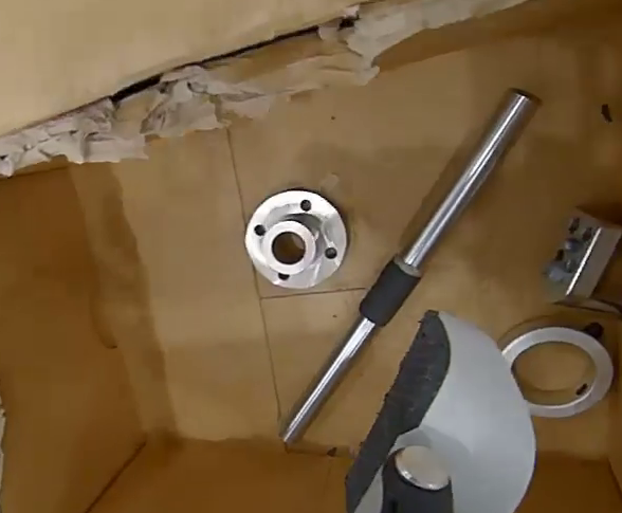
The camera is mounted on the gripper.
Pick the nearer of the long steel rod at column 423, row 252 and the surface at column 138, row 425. the long steel rod at column 423, row 252
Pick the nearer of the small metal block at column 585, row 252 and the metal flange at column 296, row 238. the small metal block
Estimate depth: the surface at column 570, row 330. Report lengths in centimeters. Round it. ~27 cm
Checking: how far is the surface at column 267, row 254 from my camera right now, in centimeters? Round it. ~30 cm
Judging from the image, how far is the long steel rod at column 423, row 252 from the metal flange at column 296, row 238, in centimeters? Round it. ~7 cm
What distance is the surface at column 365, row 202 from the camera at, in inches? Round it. ~11 in
